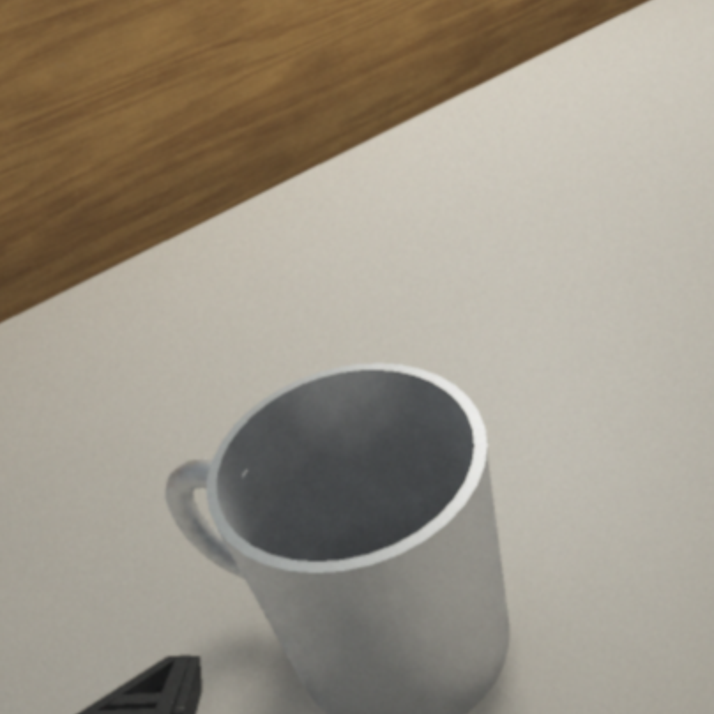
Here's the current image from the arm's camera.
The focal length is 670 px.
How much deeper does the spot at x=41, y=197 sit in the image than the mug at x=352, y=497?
about 348 millimeters
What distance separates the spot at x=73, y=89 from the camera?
about 584 millimeters
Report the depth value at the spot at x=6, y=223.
about 591 millimeters
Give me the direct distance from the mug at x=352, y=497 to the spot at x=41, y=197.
about 490 millimeters
